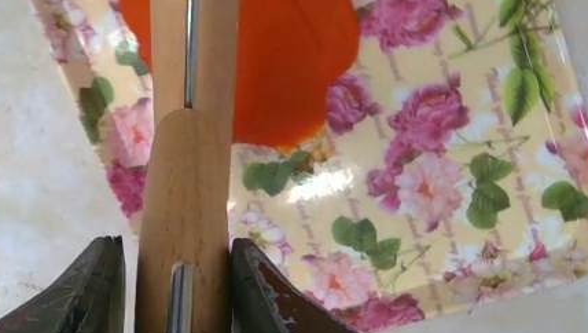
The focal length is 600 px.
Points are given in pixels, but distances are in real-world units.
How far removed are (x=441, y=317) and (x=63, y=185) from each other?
0.691 ft

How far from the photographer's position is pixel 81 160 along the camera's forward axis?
1.012 feet

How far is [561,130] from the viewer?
28.8cm

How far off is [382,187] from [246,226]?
0.070 metres

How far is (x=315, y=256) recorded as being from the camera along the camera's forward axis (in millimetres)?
310

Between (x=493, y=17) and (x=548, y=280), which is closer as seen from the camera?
(x=493, y=17)

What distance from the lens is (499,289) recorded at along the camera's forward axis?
0.301 m

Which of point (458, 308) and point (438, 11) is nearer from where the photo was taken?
point (438, 11)

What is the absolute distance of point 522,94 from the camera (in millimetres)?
285

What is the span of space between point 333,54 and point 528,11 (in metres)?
0.084

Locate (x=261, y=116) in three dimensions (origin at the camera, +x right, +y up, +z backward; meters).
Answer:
(-0.017, 0.024, -0.289)

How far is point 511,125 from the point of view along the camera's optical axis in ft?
0.946

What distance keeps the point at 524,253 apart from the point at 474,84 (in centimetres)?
8.6

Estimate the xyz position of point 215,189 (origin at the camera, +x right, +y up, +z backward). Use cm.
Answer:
(-2.0, -0.6, -14.8)

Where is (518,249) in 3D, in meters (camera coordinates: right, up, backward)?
(0.105, -0.040, -0.304)

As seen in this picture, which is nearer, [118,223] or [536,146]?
[536,146]

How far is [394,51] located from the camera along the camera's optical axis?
281 mm

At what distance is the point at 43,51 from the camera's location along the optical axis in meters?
0.295

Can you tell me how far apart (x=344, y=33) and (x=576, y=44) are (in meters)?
0.100

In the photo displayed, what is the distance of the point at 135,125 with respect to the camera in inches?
11.73
